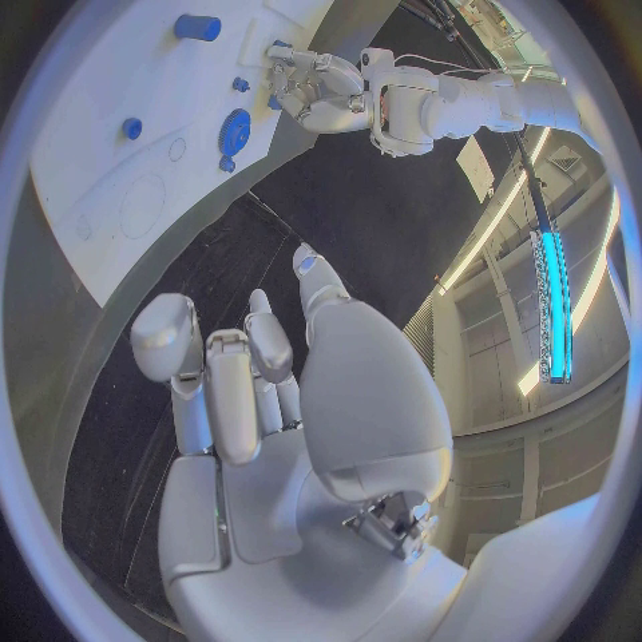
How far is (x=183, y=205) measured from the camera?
0.20 metres

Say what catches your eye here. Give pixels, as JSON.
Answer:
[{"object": "long ceiling lamp", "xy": [551, 286]}]

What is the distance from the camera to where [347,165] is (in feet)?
2.48

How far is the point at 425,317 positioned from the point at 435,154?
4.219 feet

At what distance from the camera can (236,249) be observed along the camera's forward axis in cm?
74.8

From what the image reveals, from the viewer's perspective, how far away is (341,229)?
2.962 ft

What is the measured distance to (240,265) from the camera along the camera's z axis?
75.7 centimetres

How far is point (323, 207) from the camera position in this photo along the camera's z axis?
33.74 inches

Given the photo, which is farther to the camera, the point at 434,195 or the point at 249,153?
the point at 434,195

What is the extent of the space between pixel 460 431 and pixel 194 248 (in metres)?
2.62

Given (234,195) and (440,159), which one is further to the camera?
(440,159)

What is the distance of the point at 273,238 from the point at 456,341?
2441mm

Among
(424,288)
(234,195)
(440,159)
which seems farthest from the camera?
(424,288)

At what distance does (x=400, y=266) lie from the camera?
98.4 cm

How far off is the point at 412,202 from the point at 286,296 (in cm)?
78.9

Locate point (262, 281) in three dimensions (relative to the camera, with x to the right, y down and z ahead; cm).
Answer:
(-24.0, -14.4, 80.3)

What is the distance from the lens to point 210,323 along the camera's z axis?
67.4cm

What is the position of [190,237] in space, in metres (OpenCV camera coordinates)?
(-0.220, -0.117, 0.261)
